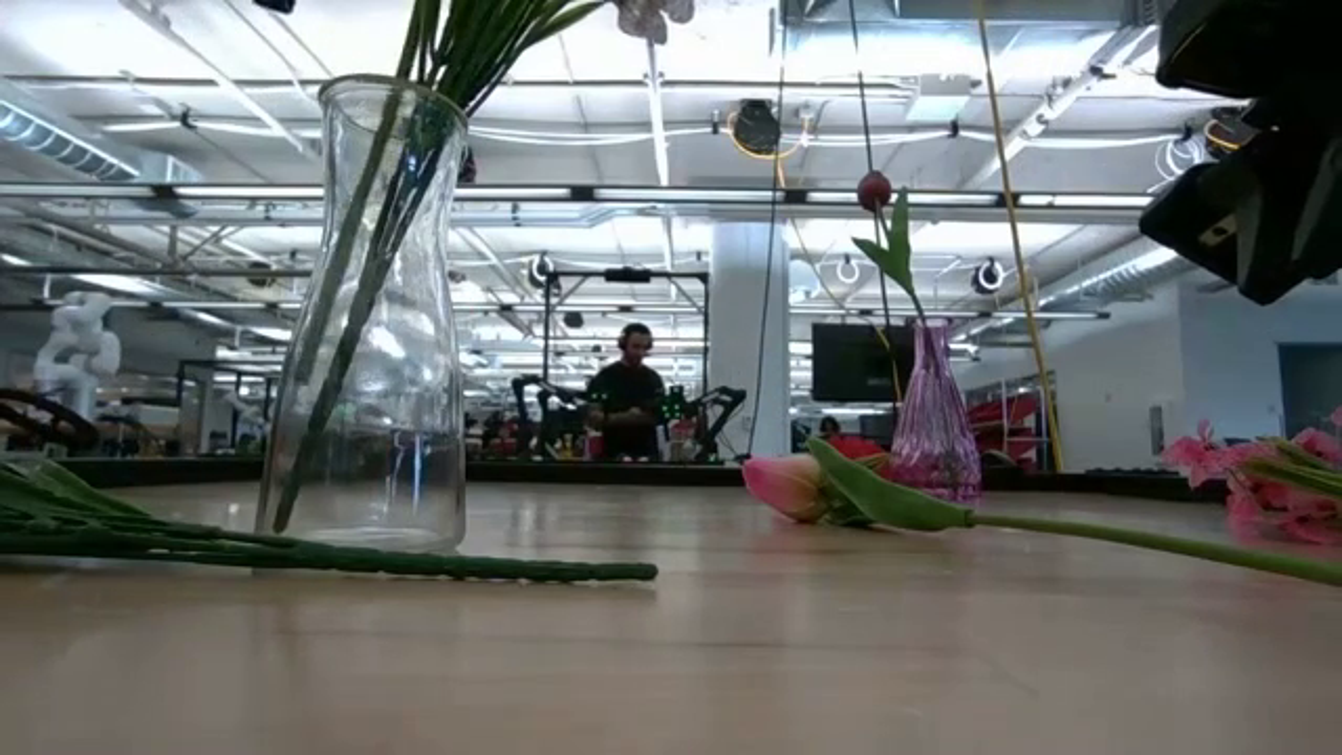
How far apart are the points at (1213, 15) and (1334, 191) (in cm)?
8.6
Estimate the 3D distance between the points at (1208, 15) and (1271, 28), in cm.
2.5
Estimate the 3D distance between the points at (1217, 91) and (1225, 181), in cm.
4.1
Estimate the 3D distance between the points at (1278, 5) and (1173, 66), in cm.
4.0
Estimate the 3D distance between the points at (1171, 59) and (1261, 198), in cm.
7.0
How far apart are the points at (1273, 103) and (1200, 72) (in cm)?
3.2
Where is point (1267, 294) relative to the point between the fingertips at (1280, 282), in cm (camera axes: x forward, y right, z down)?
0.9, 0.3, 0.4
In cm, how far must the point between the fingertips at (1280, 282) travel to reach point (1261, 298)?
1.0
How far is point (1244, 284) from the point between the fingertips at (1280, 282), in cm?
1.2
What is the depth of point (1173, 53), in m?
0.29
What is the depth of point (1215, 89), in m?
0.30
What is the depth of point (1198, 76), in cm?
29.9
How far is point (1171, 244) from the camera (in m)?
0.35
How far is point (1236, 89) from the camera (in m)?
0.30
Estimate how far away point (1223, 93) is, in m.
0.30
